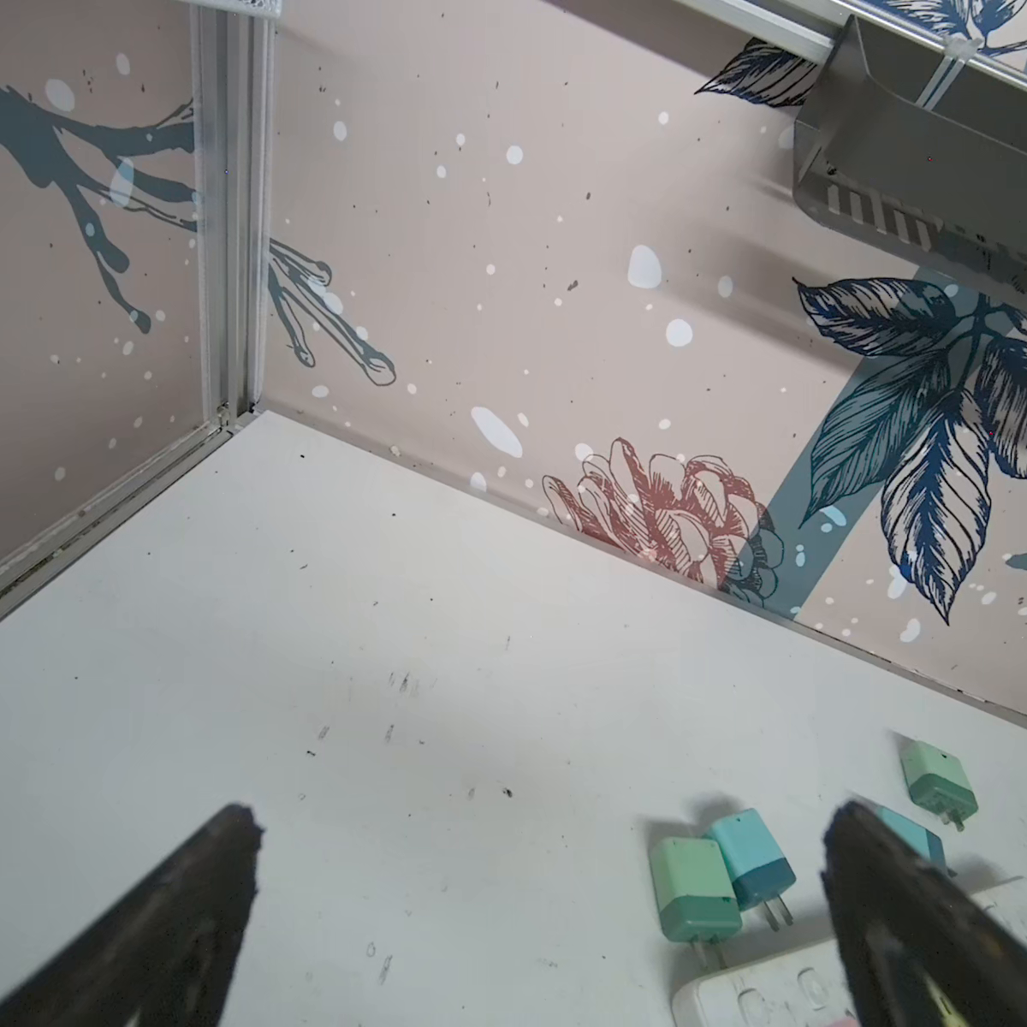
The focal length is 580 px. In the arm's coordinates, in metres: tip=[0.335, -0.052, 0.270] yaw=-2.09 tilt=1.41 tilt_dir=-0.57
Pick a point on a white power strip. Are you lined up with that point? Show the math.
White power strip: at (789, 989)
Where the gripper would land if it went straight down: below the picture
Gap right in the picture: about 0.221 m
Gap up in the picture: about 0.057 m
Picture right, in the arm's axes = (cos(yaw), sin(yaw)) = (cos(-2.09), sin(-2.09)) = (-0.496, -0.868)
Picture up, in the arm's axes = (-sin(yaw), cos(yaw)) = (0.868, -0.496)
Move = gap right * picture right + gap up * picture up = 0.221 * (-0.496, -0.868) + 0.057 * (0.868, -0.496) = (-0.060, -0.220) m
Goal = tip + move = (0.335, -0.052) + (-0.060, -0.220) = (0.275, -0.272) m
Distance to move = sqrt((-0.060)^2 + (-0.220)^2) = 0.228 m
Lined up (within 0.02 m)? 0.228 >= 0.02, so no
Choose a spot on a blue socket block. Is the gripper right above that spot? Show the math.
Blue socket block: at (760, 871)
Where the gripper would land if it went straight down: below the picture
Gap right in the picture: about 0.226 m
Gap up in the picture: about 0.113 m
Picture right, in the arm's axes = (cos(yaw), sin(yaw)) = (cos(-2.09), sin(-2.09)) = (-0.496, -0.868)
Picture up, in the arm's axes = (-sin(yaw), cos(yaw)) = (0.868, -0.496)
Move = gap right * picture right + gap up * picture up = 0.226 * (-0.496, -0.868) + 0.113 * (0.868, -0.496) = (-0.014, -0.252) m
Goal = tip + move = (0.335, -0.052) + (-0.014, -0.252) = (0.321, -0.304) m
Distance to move = sqrt((-0.014)^2 + (-0.252)^2) = 0.252 m
Lined up (within 0.02 m)? 0.252 >= 0.02, so no
